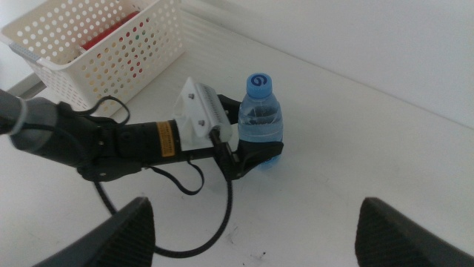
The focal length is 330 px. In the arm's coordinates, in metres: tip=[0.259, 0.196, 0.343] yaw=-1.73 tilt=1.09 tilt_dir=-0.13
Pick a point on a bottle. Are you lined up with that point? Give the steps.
Bottle: at (260, 118)
Spot straight below the gripper: below the picture
Offset right in the picture ~ 0.013 m
Offset up in the picture ~ 0.251 m
Picture right, in the arm's axes = (cos(yaw), sin(yaw)) = (cos(-1.73), sin(-1.73)) = (-0.159, -0.987)
Picture up, in the arm's axes = (-sin(yaw), cos(yaw)) = (0.987, -0.159)
Move = offset right * picture right + offset up * picture up = 0.013 * (-0.159, -0.987) + 0.251 * (0.987, -0.159) = (0.246, -0.053) m
New position = tip + move = (0.259, 0.196) + (0.246, -0.053) = (0.505, 0.143) m
Length of the move = sqrt(0.246**2 + (-0.053)**2) = 0.252 m
Lined up (within 0.02 m)? 0.252 >= 0.02, so no
